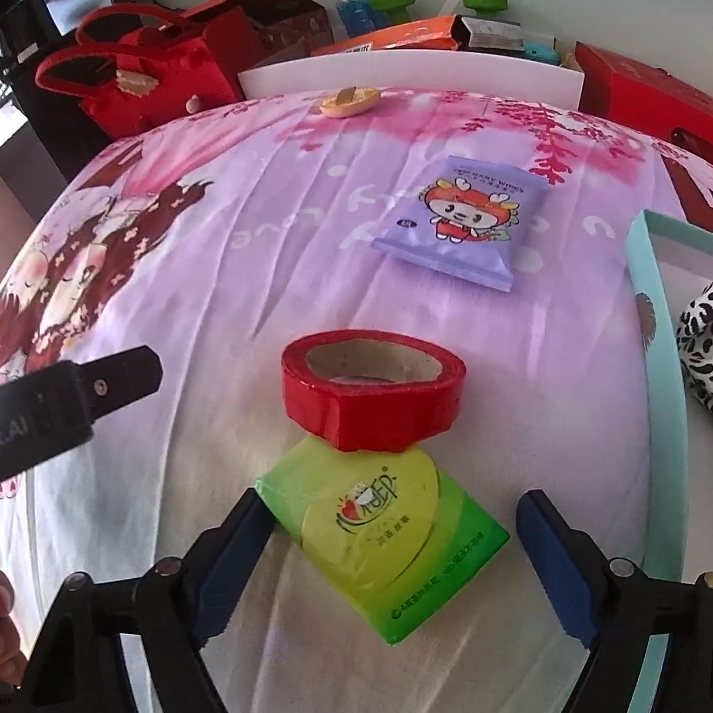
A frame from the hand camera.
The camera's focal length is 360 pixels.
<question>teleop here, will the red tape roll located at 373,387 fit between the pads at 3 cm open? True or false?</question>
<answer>False</answer>
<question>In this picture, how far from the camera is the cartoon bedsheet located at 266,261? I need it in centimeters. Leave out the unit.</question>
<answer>16.9</answer>
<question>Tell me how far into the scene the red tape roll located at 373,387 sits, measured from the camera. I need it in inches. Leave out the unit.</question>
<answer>3.8</answer>
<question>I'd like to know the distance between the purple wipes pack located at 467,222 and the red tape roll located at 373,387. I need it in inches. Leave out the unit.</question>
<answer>3.9</answer>
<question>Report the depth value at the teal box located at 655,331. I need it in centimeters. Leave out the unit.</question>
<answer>11.7</answer>
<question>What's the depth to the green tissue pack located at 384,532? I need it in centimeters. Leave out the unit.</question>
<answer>9.4</answer>
